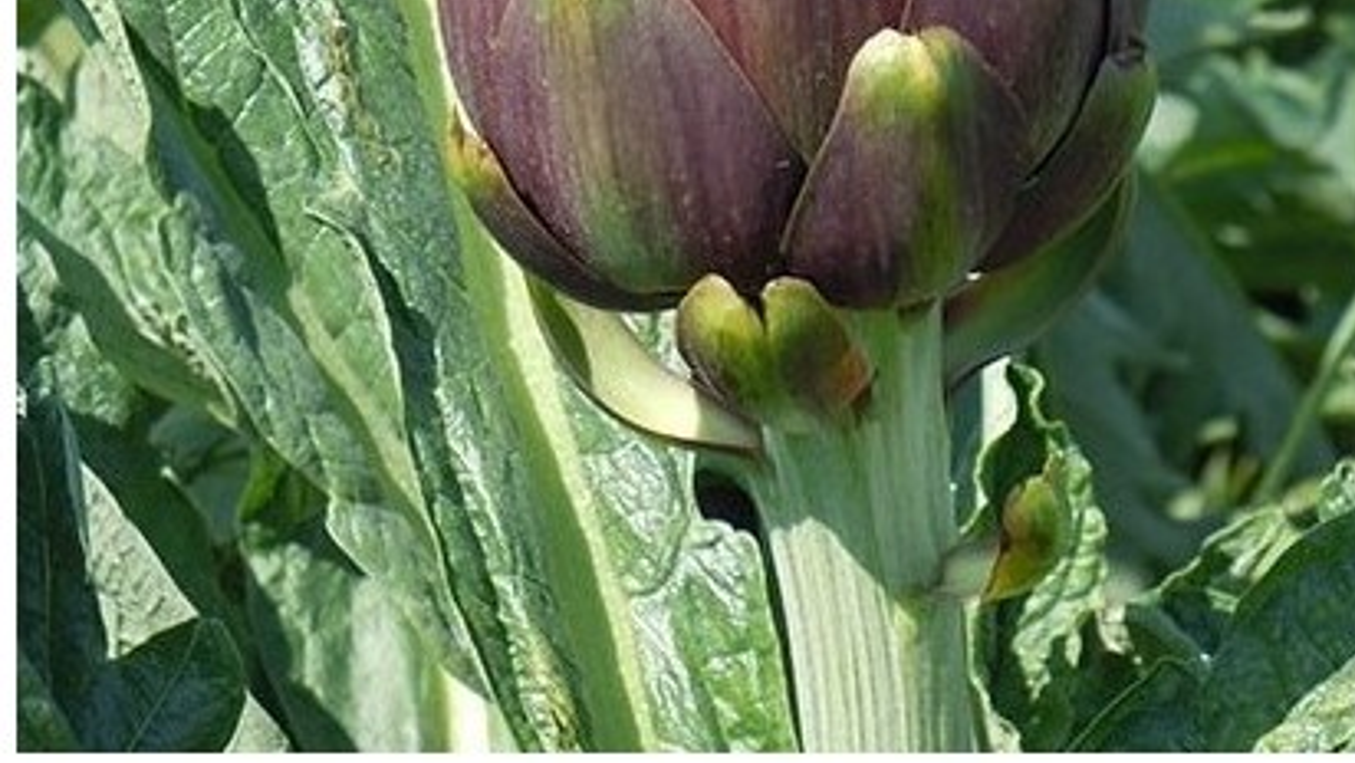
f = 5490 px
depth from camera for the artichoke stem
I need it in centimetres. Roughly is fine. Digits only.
63
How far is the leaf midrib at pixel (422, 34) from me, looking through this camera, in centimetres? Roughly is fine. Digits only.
72
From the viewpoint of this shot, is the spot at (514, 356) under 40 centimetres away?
no
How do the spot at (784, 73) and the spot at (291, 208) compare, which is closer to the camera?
spot at (784, 73)
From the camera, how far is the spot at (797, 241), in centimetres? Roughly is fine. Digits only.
60
